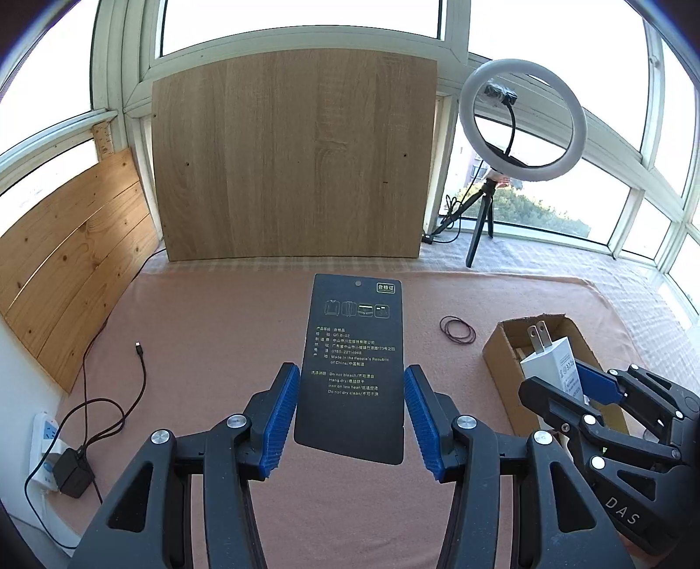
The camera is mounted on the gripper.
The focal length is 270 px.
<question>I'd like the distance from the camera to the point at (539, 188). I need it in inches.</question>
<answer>24.2 in</answer>
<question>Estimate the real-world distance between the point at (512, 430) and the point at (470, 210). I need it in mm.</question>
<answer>541 mm</answer>
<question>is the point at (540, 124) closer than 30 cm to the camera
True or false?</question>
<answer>False</answer>
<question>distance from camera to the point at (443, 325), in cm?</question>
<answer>41.0 cm</answer>
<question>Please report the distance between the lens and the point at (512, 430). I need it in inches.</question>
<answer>10.9 in</answer>
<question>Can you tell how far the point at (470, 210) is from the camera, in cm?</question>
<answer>62.4 cm</answer>
